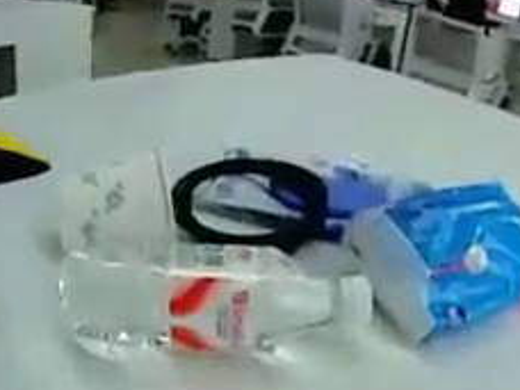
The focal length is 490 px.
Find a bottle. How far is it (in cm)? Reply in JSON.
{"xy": [210, 297], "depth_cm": 25.8}
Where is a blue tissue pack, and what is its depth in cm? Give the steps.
Position in the image: (457, 256)
Opposite edges: (431, 191), (479, 319)
Apparent span = sqrt((479 - 431)^2 + (319 - 191)^2) = 137 px
Physical span ≈ 9.6 cm
Distance = focal length * physical span / apparent span = 490 * 9.6 / 137 = 34.3 cm
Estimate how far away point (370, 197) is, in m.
0.456
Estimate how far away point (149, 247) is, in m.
0.272
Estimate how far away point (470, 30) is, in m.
2.460
